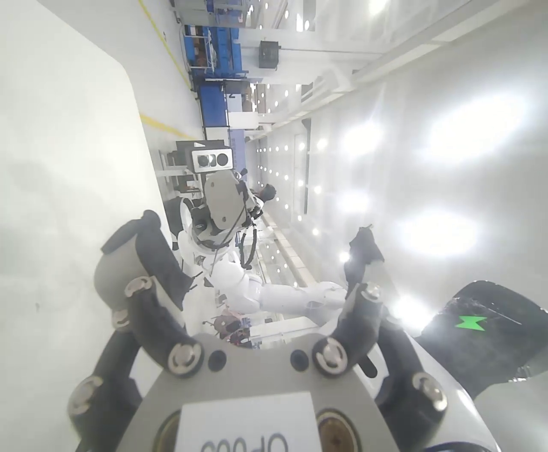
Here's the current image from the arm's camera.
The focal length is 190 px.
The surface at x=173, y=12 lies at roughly 3.95 metres from the camera.
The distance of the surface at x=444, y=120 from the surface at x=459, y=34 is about 1.31 metres.
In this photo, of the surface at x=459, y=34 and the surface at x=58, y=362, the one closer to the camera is the surface at x=58, y=362.
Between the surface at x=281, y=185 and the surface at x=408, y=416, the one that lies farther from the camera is the surface at x=281, y=185.
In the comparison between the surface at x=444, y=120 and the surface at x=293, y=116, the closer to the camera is the surface at x=444, y=120.
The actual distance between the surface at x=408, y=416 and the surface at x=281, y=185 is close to 7.27 metres.
